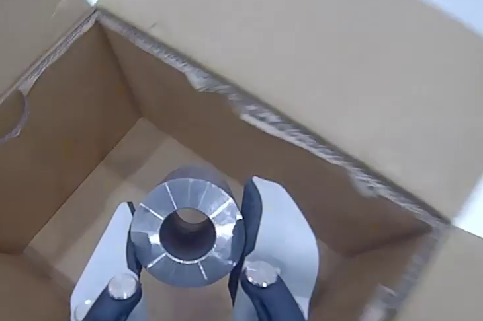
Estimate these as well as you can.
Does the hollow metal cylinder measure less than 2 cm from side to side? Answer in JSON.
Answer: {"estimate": false}
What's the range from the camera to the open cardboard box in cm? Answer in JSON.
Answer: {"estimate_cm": 22.7}
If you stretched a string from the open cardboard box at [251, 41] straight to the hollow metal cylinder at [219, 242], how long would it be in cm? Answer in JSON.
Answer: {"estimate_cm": 17.8}
